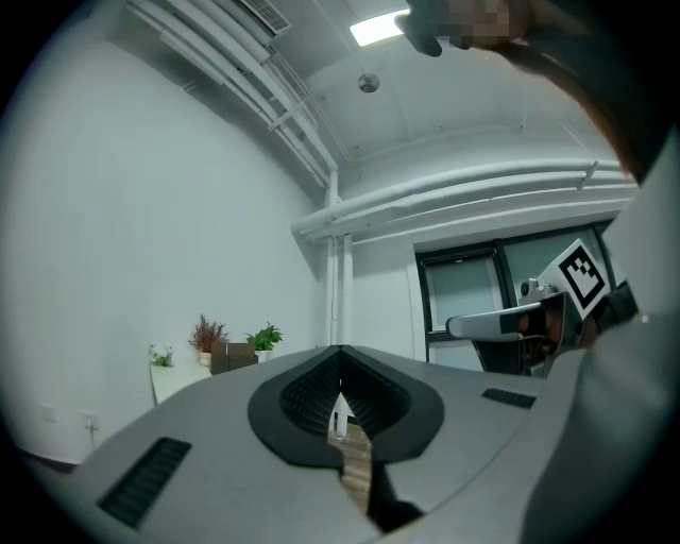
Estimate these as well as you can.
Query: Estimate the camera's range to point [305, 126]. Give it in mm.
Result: 1217 millimeters
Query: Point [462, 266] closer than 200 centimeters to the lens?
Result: yes
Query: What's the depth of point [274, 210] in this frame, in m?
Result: 1.466 meters
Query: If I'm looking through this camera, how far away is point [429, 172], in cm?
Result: 144.6 centimeters
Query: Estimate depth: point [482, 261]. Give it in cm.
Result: 136.8 centimeters
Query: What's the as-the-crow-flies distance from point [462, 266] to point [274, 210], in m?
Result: 2.022 meters
